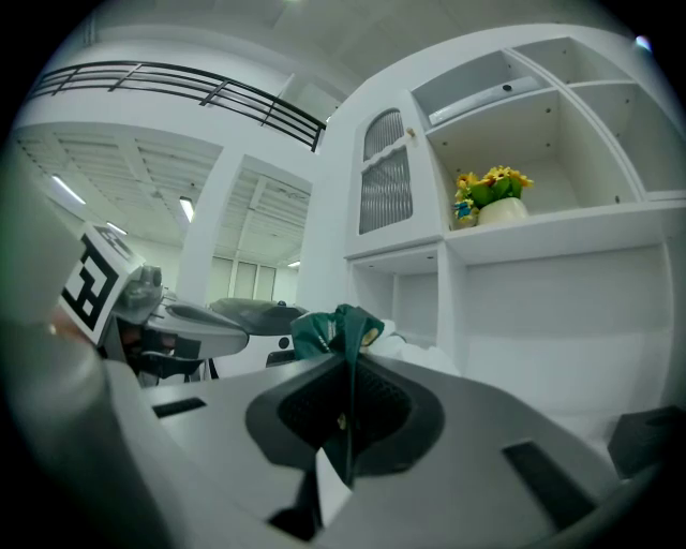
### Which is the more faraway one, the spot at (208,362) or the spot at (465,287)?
The spot at (208,362)

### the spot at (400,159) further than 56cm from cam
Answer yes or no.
No

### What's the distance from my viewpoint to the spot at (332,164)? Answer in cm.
125.6cm

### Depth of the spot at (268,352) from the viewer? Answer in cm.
60.8cm

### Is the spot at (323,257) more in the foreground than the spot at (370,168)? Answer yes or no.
No

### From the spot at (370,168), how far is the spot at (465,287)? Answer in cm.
47.2cm

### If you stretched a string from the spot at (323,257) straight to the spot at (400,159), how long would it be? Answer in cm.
82.5cm

